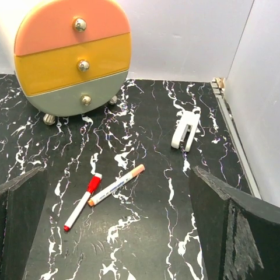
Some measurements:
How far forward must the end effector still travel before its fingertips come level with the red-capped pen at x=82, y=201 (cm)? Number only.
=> 11.1
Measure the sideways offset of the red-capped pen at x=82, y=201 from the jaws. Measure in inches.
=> left by 2.7
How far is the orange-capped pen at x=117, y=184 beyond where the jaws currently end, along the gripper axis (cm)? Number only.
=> 14.6
